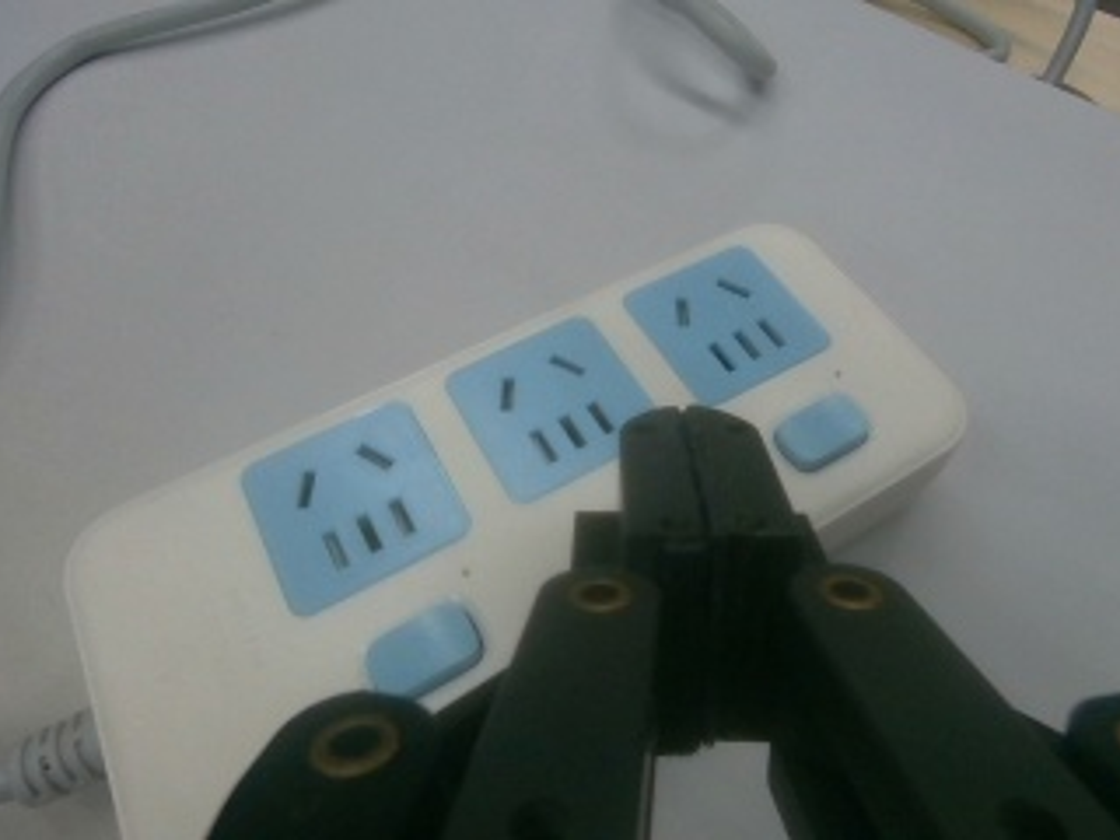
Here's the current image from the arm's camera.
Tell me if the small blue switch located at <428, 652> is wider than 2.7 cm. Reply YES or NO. NO
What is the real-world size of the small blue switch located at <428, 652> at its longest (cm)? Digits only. 1.8
